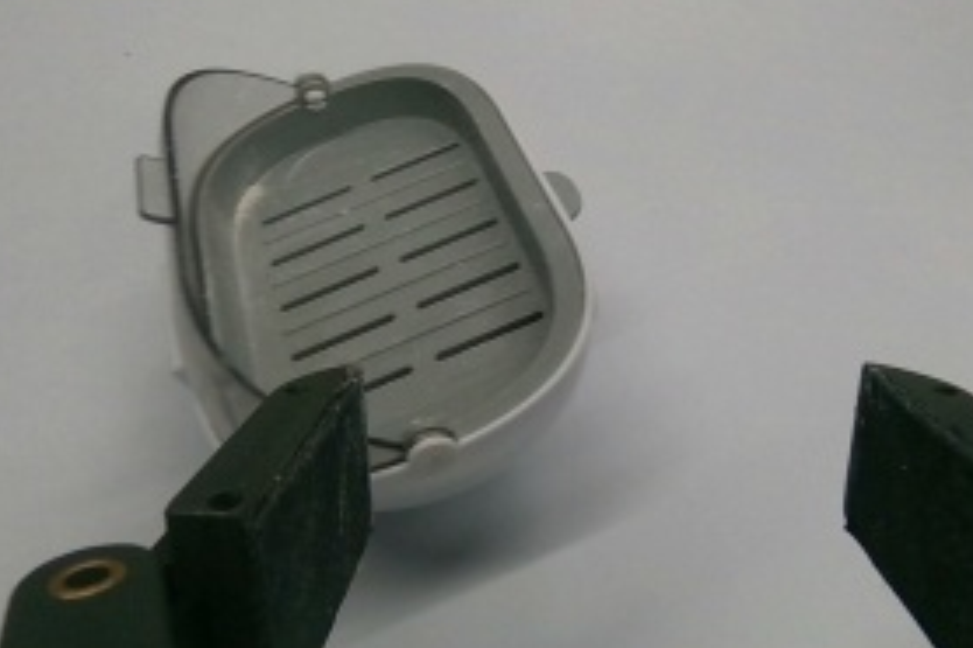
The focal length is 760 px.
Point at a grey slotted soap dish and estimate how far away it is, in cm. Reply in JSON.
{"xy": [376, 257], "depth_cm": 19.2}
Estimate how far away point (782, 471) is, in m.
0.200
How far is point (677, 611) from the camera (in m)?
0.175
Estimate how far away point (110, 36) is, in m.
0.307
